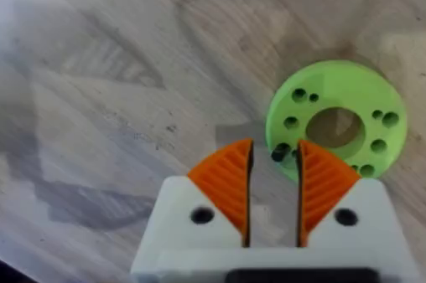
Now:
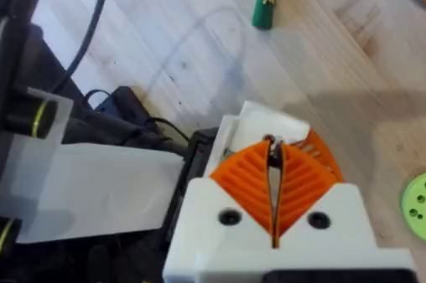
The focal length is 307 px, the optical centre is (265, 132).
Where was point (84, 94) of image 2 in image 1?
out of view
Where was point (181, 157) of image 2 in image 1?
out of view
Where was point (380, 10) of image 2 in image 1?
out of view
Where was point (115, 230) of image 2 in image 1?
out of view
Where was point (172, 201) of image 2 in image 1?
out of view
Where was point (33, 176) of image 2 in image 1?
out of view
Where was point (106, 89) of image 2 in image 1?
out of view
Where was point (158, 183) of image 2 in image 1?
out of view
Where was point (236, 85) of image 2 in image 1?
out of view
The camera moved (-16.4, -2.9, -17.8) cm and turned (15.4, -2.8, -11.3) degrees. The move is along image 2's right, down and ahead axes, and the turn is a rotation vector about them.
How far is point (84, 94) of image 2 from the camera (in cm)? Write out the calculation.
Same point in image 1: out of view, so can't triangulate
Depth ≈ 46.5 cm
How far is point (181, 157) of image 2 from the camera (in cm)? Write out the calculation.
Same point in image 1: out of view, so can't triangulate
Depth ≈ 23.1 cm
